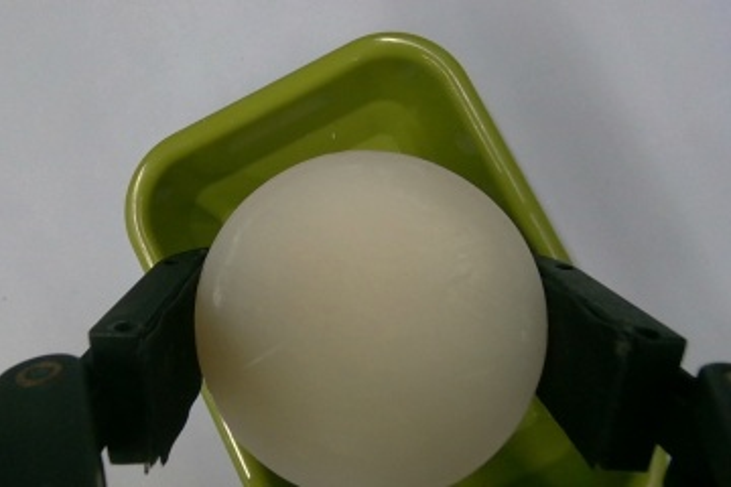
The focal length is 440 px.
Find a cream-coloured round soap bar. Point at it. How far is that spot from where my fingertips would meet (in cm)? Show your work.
Where the fingertips would meet: pixel (351, 269), depth ≈ 11.2 cm
Cream-coloured round soap bar: pixel (372, 313), depth ≈ 7.3 cm
Ahead = object depth - fingertip depth = 7.3 - 11.2 = -3.9 cm
Right of the fingertips ≈ 0.1 cm
Down from the fingertips ≈ 0.5 cm
Distance = √(ahead² + right² + down²) = √((-3.9)² + 0.1² + 0.5²) = 3.9 cm
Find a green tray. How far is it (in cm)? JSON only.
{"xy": [384, 96], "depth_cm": 12.1}
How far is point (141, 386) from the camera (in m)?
0.064
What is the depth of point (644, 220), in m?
0.132
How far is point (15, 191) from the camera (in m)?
0.150
